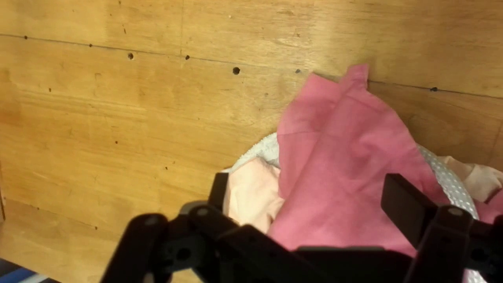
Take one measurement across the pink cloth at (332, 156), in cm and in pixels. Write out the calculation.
Real size ≈ 14.0 cm
Opposite edges: (279, 154), (425, 161)
Apparent size = √((425 - 279)² + (161 - 154)²) = 146 px
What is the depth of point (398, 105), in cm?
31.4
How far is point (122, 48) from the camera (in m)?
0.405
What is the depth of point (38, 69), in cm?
46.0
